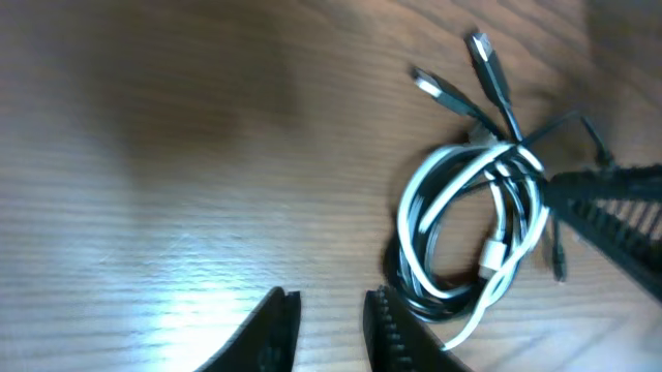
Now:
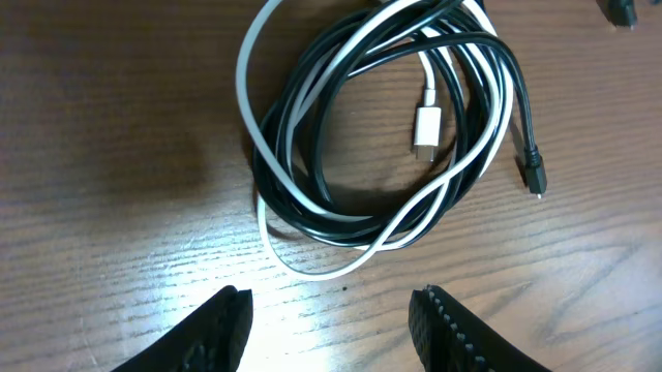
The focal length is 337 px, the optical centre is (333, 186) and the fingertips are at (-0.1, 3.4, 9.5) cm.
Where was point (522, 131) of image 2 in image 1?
[554, 235]
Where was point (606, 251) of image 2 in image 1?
[602, 320]
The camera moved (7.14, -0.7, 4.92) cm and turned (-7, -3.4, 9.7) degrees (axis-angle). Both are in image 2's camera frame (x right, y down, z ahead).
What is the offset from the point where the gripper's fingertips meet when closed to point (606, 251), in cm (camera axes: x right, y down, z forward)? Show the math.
Same point in image 1: (602, 320)
Lens distortion: small
Corrected for the turn = (602, 320) rotated by (7, 3.4, -9.7) degrees = (643, 231)
Disparity in x = 643 − 606 = 37 px
Pixels from centre = 643 − 333 = 310 px
Depth = (focal length × move right − pixels from centre × move ahead) ÷ disparity = (337 × 7.14 − 310 × 4.92) ÷ 37 = (2406.18 − 1525.2) ÷ 37 = 880.98 ÷ 37 = 23.8 cm
Right of the camera ≈ 19.5 cm
Down from the camera ≈ 4.7 cm
From the fingertips = (right, down, depth) − fingertips = (19.5, 4.7, 23.8) − (-0.1, 3.4, 9.5) = (19.6, 1.3, 14.3) cm
Between the fingers? no
